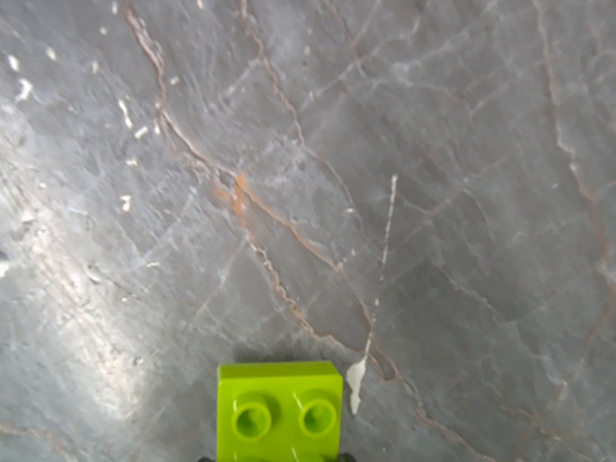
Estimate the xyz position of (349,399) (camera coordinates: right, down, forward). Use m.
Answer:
(0.012, 0.048, 0.107)

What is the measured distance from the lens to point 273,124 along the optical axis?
0.100 metres

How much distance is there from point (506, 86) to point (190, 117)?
92mm

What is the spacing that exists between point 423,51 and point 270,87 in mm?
45

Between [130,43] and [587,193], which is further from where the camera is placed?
[587,193]

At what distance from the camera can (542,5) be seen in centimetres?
11.7

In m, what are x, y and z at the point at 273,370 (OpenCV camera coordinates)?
(-0.009, 0.033, 0.088)

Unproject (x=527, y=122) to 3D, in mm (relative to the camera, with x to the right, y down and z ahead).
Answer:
(65, -30, 117)

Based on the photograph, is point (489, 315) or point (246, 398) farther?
point (489, 315)

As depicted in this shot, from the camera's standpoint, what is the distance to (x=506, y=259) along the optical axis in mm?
117

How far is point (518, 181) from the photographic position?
117 millimetres

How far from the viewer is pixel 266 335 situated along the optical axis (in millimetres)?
101

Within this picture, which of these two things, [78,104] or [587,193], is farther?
[587,193]

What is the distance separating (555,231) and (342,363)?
0.077 m

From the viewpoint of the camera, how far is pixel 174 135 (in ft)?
0.310

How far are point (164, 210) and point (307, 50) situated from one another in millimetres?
56

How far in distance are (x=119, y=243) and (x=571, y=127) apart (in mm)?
137

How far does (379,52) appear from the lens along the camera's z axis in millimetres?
106

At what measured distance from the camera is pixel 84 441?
0.295 feet

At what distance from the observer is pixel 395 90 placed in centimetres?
10.7

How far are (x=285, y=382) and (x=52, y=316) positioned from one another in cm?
6.5
